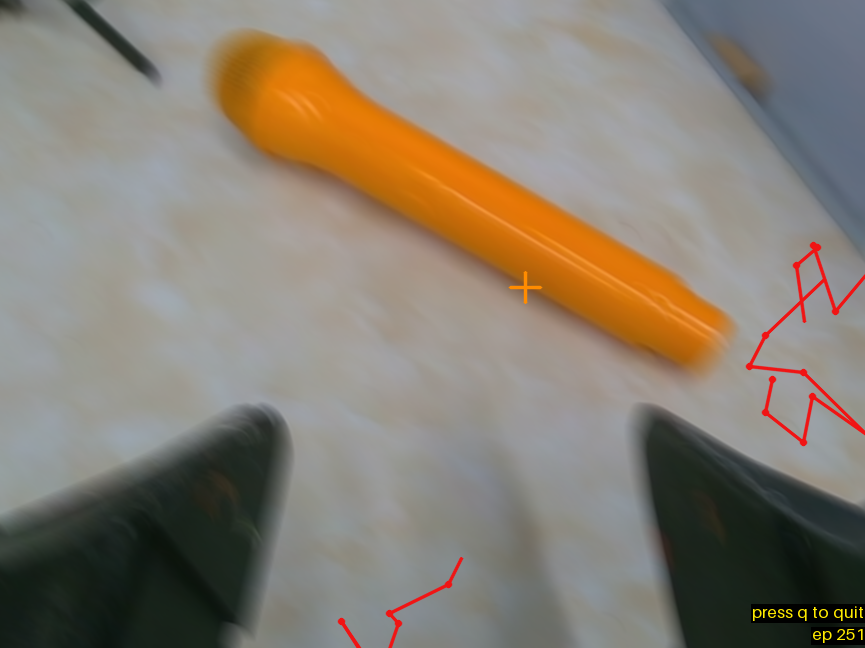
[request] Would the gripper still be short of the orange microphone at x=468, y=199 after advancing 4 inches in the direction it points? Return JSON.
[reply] {"answer": true}
